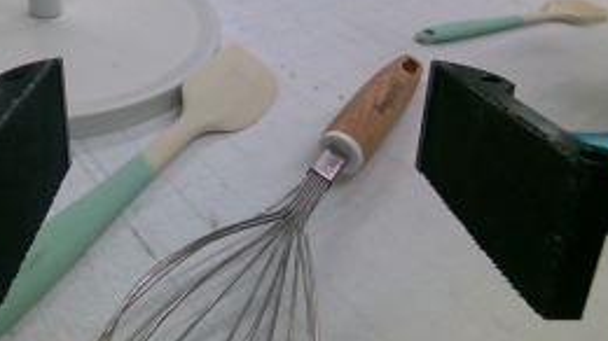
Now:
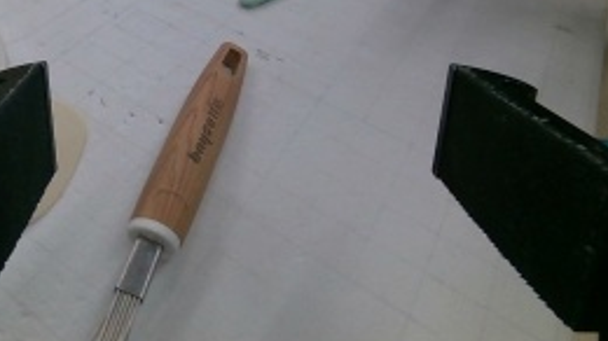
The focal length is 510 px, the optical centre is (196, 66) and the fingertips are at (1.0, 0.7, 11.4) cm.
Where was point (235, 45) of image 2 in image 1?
[413, 57]
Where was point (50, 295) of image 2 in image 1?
[243, 179]
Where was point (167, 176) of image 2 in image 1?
[357, 111]
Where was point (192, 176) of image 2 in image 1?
[377, 121]
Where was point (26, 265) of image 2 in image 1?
[225, 156]
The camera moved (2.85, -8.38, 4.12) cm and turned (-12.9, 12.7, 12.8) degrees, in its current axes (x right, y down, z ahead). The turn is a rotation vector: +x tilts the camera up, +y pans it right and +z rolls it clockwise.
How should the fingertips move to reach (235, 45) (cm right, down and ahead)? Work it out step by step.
Match in image 1: (413, 57)
Lens distortion: small
With the camera's turn undone = (413, 57) rotated by (12.9, -12.7, -12.8) degrees = (276, -90)
Disparity in y = -90 − 45 = -135 px
Pixels from centre = -90 − 66 = -156 px
Depth = (focal length × move down − pixels from centre × move ahead) ÷ disparity = (510 × (-8.38) − (-156) × 4.12) ÷ (-135) = (-4273.8 − (-642.72)) ÷ (-135) = -3631.08 ÷ (-135) = 26.9 cm
Right of the camera = (x − centre x) × depth ÷ focal length = (235 − 196) × 26.9 ÷ 510 = 2.1 cm
Down from the camera = (y − centre y) × depth ÷ focal length = (45 − 66) × 26.9 ÷ 510 = -1.1 cm
Offset = (right, down, depth) − fingertips = (2.1, -1.1, 26.9) − (1.0, 0.7, 11.4) = (1.1, -1.8, 15.5) cm
If I closed now, would that point be between the fingertips? no
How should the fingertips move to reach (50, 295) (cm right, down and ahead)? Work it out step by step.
Match in image 1: (243, 179)
Lens distortion: small
With the camera's turn undone = (243, 179) rotated by (12.9, -12.7, -12.8) degrees = (141, 63)
Disparity in y = 63 − 295 = -232 px
Pixels from centre = 63 − 66 = -3 px
Depth = (focal length × move down − pixels from centre × move ahead) ÷ disparity = (510 × (-8.38) − (-3) × 4.12) ÷ (-232) = (-4273.8 − (-12.36)) ÷ (-232) = -4261.44 ÷ (-232) = 18.4 cm
Right of the camera = (x − centre x) × depth ÷ focal length = (50 − 196) × 18.4 ÷ 510 = -5.3 cm
Down from the camera = (y − centre y) × depth ÷ focal length = (295 − 66) × 18.4 ÷ 510 = 8.3 cm
Offset = (right, down, depth) − fingertips = (-5.3, 8.3, 18.4) − (1.0, 0.7, 11.4) = (-6.3, 7.6, 7.0) cm
If I closed now, would that point be between the fingertips? no
